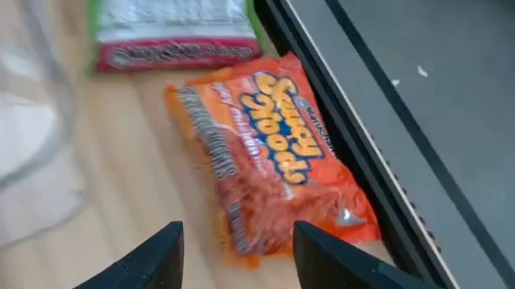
<question>Up-down offset from the TCP line to the packet at (150, 33), per the wrist camera? I need it in cm.</question>
<answer>7.3 centimeters up</answer>
<question>How far across, left or right, is the packet at (150, 33) from the jaws? I need it in cm.</question>
<answer>5.5 centimeters left</answer>
<question>After a 7 centimeters push forward along its pointing axis, is the end effector still shy of the packet at (150, 33)? Answer yes or no.</question>
<answer>yes</answer>
